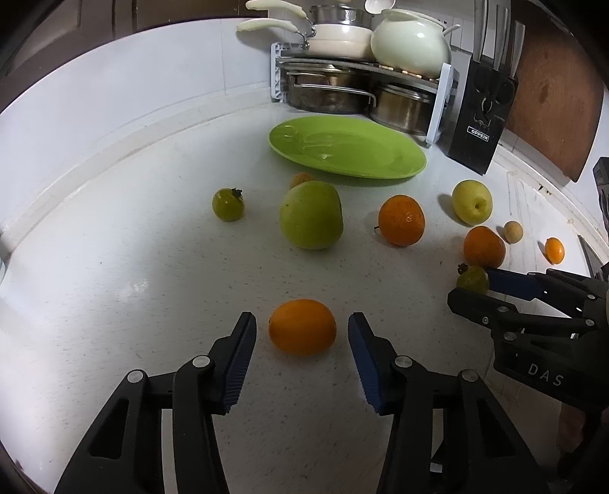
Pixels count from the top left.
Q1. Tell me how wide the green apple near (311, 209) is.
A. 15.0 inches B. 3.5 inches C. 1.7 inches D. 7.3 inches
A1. C. 1.7 inches

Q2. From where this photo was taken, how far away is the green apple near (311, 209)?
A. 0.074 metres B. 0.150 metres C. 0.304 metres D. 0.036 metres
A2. B. 0.150 metres

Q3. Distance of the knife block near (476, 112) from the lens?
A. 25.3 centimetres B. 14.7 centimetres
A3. A. 25.3 centimetres

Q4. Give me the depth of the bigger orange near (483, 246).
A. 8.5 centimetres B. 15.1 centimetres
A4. B. 15.1 centimetres

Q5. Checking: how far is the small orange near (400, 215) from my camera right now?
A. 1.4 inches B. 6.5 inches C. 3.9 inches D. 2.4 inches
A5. B. 6.5 inches

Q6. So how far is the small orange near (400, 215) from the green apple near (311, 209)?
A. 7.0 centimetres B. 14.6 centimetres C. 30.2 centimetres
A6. A. 7.0 centimetres

